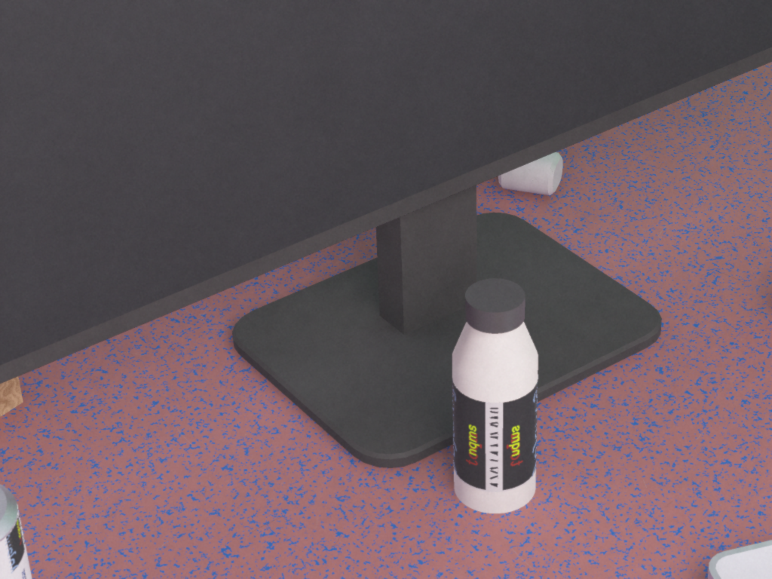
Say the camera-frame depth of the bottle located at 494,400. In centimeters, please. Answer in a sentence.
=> The camera is 93.0 centimeters from the bottle located at 494,400.
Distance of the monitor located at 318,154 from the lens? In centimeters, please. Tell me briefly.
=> Depth: 97.1 centimeters.
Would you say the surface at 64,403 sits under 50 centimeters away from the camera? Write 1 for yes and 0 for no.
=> 0
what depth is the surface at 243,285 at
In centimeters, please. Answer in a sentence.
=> That's 115.7 centimeters.
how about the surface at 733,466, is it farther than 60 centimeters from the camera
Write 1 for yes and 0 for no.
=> 1
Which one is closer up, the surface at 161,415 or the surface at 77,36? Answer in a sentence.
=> The surface at 77,36 is closer.
